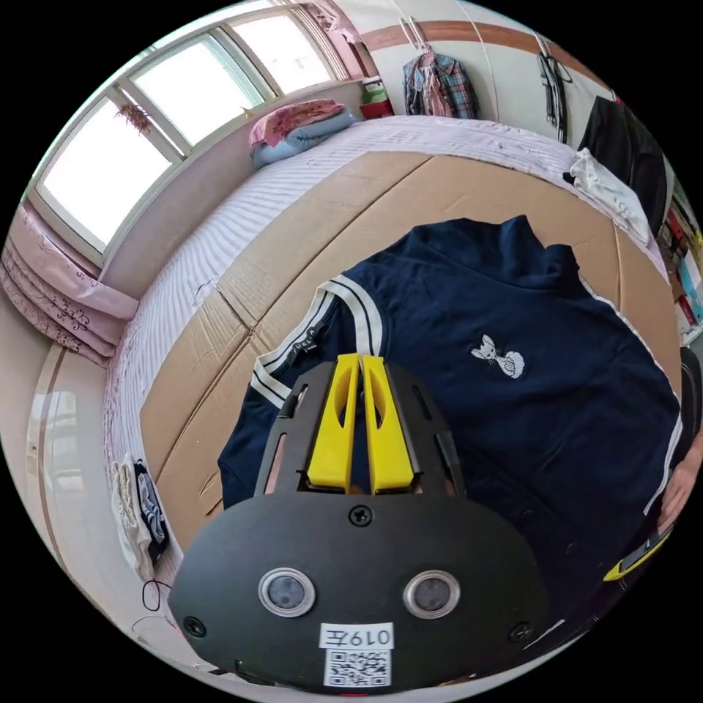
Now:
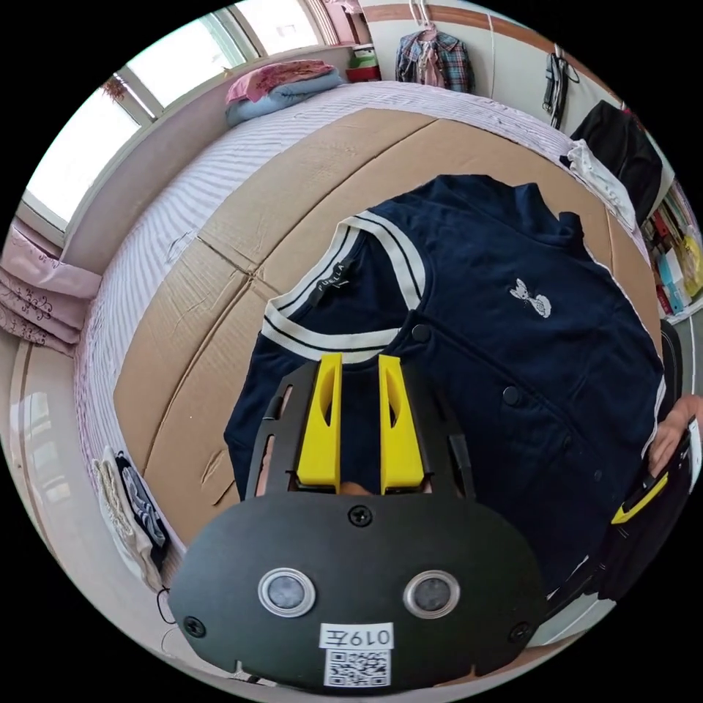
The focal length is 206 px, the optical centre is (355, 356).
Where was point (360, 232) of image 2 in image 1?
[334, 296]
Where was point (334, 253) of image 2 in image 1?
[311, 316]
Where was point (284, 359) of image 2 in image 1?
[265, 408]
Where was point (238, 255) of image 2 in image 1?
[244, 310]
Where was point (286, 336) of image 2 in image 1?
[268, 389]
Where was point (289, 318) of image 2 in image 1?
[271, 374]
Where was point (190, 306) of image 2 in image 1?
[205, 350]
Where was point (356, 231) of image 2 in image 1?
[331, 295]
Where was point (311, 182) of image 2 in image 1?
[306, 242]
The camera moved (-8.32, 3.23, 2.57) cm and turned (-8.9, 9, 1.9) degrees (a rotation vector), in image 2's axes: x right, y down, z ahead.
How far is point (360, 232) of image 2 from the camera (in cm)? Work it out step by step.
In image 1: (334, 296)
Lens distortion: too large to triangulate
Estimated depth ≈ 23.8 cm
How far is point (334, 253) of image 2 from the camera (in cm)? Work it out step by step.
In image 1: (311, 316)
Lens distortion: too large to triangulate
Estimated depth ≈ 24.0 cm
